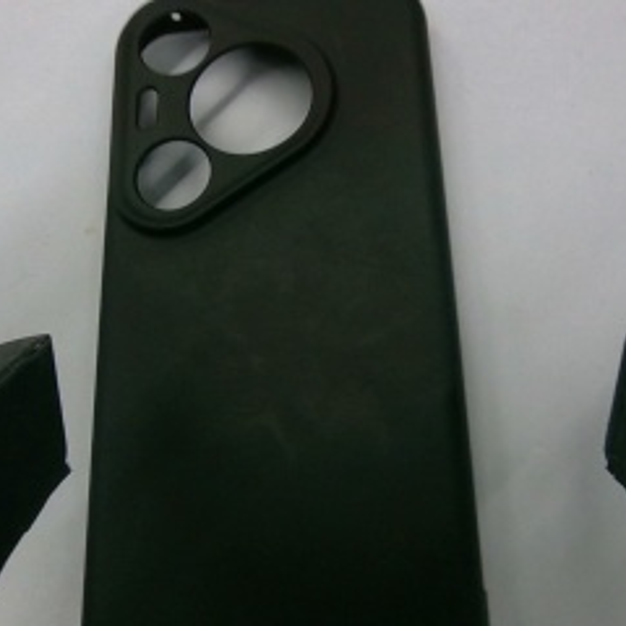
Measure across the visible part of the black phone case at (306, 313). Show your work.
Real span ≈ 7.7 cm
Endpoints: (103, 313), (455, 313)
Span in pixels = 455 − 103 = 352 px
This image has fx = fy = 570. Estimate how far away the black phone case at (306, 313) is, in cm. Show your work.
Depth = focal length × real span ÷ span in pixels = 570 × 7.7 ÷ 352 = 12.5 cm
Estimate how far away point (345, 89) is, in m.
0.133
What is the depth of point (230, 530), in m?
0.112
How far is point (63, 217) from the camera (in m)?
0.146
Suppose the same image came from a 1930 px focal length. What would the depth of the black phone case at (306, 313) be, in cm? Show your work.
Depth = focal length × real span ÷ span in pixels = 1930 × 7.7 ÷ 352 = 42.2 cm
